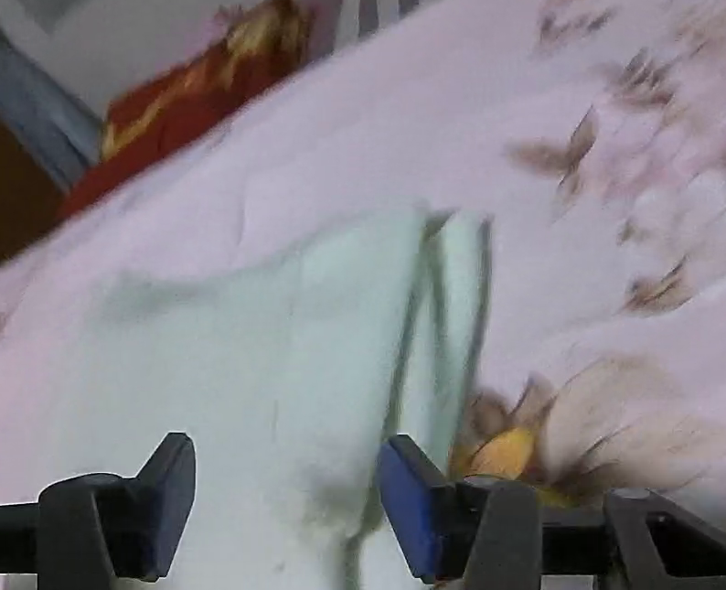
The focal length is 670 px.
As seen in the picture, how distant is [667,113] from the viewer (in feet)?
0.852

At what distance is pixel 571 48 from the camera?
0.328 meters

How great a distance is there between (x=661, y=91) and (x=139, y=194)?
1.427 feet

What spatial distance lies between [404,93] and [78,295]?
289 mm

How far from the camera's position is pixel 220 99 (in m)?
1.198

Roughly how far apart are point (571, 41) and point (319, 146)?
0.548 feet

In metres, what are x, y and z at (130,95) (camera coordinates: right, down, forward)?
(-0.578, -0.506, 1.597)

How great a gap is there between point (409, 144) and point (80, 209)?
1.134m

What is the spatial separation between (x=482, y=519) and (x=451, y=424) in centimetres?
13.9

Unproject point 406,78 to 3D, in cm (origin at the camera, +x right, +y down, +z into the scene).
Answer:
(2.9, -13.3, 40.7)

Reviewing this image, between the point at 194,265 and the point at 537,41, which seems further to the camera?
the point at 194,265

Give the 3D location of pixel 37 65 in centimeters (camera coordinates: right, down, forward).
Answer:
(-99.3, -72.0, 185.9)

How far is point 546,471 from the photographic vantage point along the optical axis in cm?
19.8

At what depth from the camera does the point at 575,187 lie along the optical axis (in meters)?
0.266

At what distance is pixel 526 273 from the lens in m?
0.253

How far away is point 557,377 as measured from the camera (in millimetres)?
215

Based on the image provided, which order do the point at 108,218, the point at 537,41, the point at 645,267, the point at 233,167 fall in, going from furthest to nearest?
the point at 108,218 > the point at 233,167 > the point at 537,41 > the point at 645,267

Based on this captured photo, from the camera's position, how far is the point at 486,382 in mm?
231

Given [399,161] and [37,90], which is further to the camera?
[37,90]

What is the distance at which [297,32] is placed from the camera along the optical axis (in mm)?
1386

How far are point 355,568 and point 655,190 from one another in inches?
6.73

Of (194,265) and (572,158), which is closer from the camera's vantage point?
(572,158)

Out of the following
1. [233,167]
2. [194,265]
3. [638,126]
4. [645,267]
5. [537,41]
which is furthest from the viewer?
[233,167]
